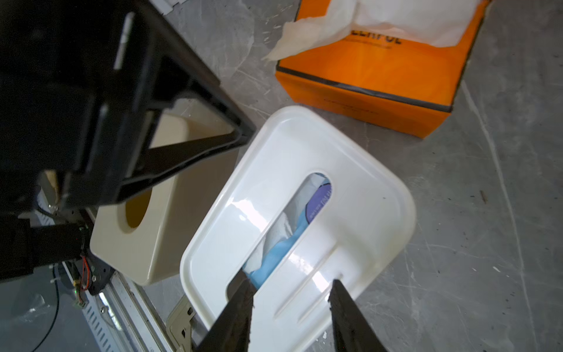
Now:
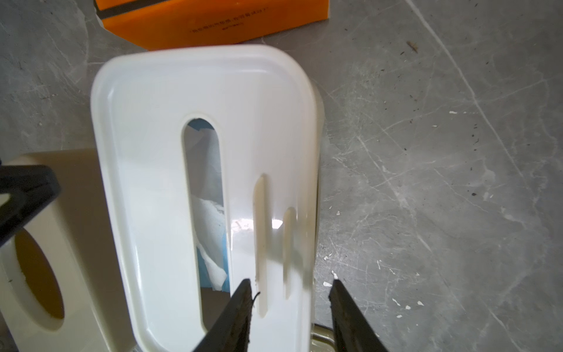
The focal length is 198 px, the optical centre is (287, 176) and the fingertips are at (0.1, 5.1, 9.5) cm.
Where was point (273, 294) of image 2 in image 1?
[291, 310]
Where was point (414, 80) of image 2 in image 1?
[472, 222]
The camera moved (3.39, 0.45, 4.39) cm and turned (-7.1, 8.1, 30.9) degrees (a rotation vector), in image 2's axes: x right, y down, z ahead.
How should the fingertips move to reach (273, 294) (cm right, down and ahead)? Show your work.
In image 1: (291, 310)
Lens distortion: small, but non-square pixels can throw off triangulation
Estimated depth ~ 12.6 cm
Right of the camera ~ -0.9 cm
Down from the camera ~ 7.0 cm
From the fingertips = (right, down, depth) - fingertips = (-0.9, 7.0, 12.6) - (0.1, 5.1, 9.5) = (-1.0, 1.9, 3.1) cm
Would closing now pinch that exact spot? no
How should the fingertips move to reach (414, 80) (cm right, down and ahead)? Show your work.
In image 1: (472, 222)
Lens distortion: small, but non-square pixels can throw off triangulation
Estimated depth ~ 17.8 cm
Right of the camera ~ 11.4 cm
Down from the camera ~ -8.0 cm
From the fingertips = (right, down, depth) - fingertips = (11.4, -8.0, 17.8) - (0.1, 5.1, 9.5) = (11.3, -13.1, 8.3) cm
Would closing now pinch that exact spot? no
